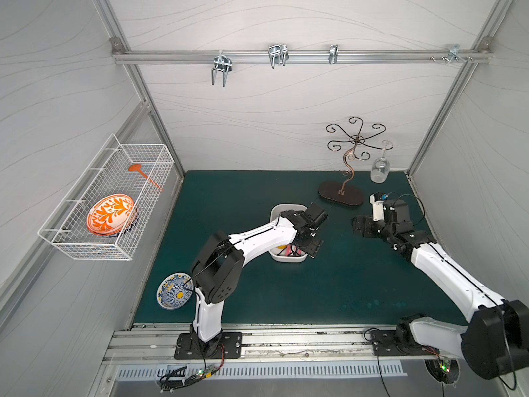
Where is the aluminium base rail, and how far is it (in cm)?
(388, 339), 75.2 cm
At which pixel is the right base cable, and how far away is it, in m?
(375, 328), 0.752 m
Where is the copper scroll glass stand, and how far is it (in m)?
(332, 191), 1.136 m
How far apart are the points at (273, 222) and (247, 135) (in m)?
0.614
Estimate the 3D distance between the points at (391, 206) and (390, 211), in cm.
1.4
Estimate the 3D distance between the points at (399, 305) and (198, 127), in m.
1.044
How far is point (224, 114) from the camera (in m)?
1.020
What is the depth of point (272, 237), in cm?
57.1
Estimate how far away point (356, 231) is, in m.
0.789
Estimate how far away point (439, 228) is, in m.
1.071
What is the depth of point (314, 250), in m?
0.796
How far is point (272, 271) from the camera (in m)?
0.922
